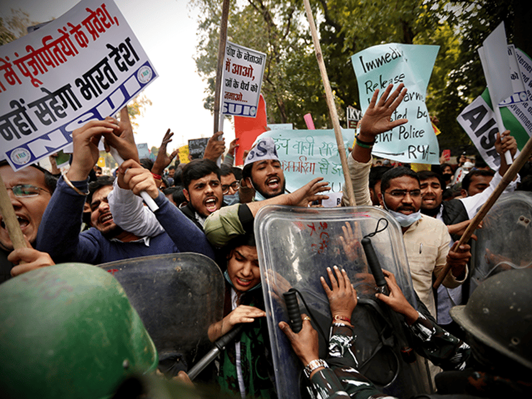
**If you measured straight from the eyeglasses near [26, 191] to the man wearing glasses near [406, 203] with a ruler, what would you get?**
around 133.2 cm

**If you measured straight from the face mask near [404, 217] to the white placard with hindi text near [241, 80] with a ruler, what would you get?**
around 119.5 cm

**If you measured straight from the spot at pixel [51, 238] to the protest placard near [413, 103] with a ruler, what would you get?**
around 169.3 cm

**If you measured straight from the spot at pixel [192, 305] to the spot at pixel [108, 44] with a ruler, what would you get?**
around 85.4 cm

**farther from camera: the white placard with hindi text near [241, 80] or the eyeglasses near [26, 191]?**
the white placard with hindi text

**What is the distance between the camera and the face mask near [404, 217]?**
around 144.1 cm

